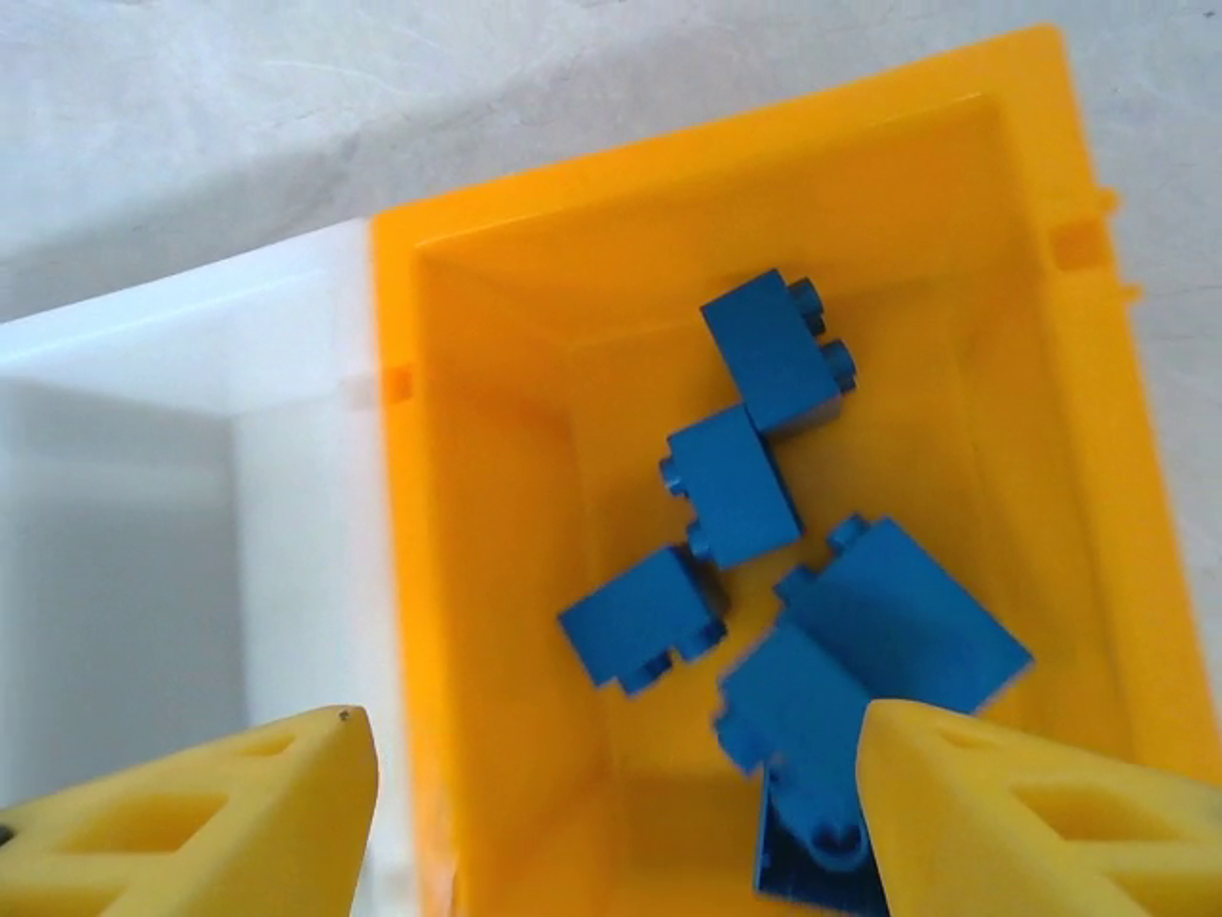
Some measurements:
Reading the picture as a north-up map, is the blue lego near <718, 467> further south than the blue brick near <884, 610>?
No
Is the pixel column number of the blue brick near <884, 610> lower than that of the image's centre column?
No
